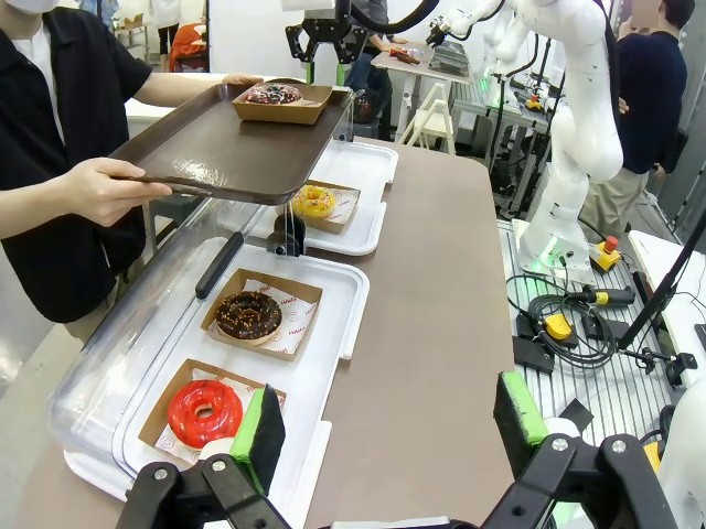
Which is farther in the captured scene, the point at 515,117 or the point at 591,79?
the point at 515,117

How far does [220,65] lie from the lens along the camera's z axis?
8.707ft

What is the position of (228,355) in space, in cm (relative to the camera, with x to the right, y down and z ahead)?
(-16.8, 11.6, 51.9)

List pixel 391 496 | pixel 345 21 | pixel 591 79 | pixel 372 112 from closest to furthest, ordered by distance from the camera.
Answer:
pixel 391 496 < pixel 345 21 < pixel 591 79 < pixel 372 112

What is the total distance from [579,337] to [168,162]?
889 mm

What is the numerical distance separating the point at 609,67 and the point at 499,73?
169.1 cm

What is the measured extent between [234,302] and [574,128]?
2.681 ft

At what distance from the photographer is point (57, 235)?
21.54 inches

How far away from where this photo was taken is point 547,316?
84.6 centimetres

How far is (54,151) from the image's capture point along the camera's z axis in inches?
19.95

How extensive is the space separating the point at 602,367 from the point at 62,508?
3.299 ft

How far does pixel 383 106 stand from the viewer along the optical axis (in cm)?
256.9

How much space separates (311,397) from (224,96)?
0.56 meters

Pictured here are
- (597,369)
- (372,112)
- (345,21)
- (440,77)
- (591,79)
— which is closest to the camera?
(345,21)

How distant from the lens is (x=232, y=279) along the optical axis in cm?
59.4

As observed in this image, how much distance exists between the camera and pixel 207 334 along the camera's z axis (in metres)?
0.52

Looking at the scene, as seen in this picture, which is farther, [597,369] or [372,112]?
[372,112]

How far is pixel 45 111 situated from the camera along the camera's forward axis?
0.47 meters

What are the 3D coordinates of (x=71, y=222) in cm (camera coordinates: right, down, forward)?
(-47.9, -8.2, 56.1)

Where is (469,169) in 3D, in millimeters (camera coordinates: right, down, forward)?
(319, -275, 1034)

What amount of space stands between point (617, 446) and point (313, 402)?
0.43 metres

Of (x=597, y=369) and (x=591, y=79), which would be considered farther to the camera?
(x=597, y=369)

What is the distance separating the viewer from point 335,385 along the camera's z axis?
0.52 meters
